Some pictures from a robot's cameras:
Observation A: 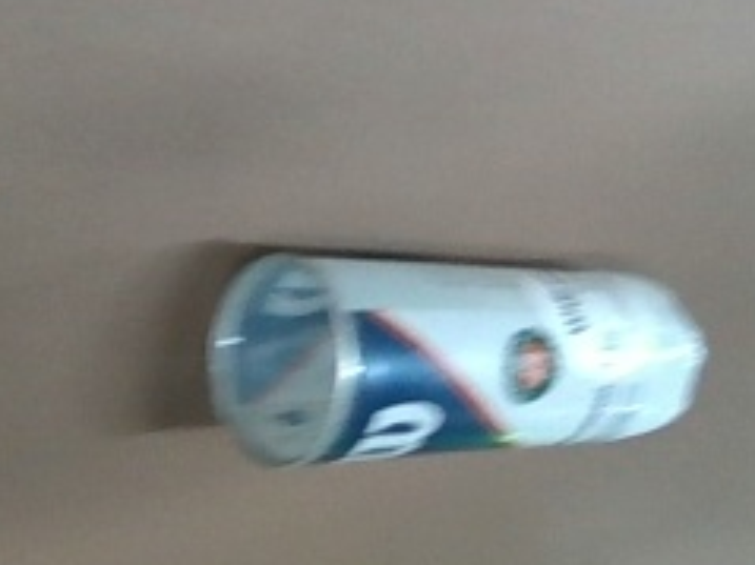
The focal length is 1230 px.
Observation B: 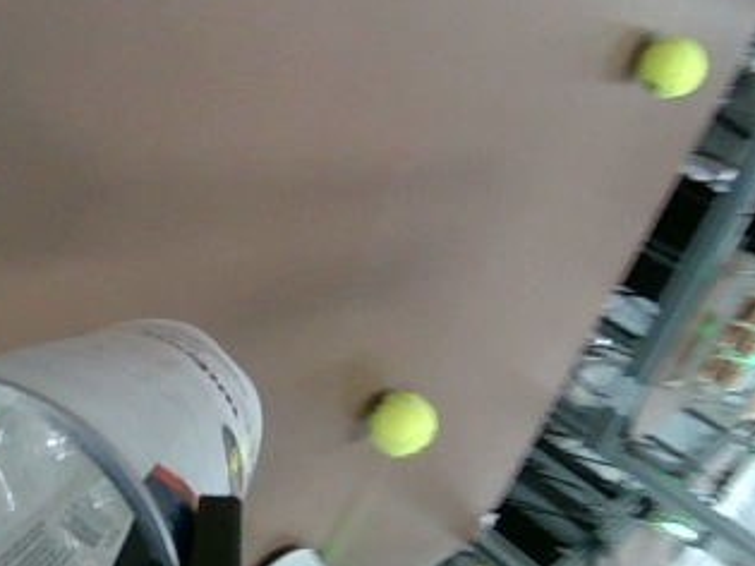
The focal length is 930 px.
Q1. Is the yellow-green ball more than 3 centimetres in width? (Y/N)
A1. Y

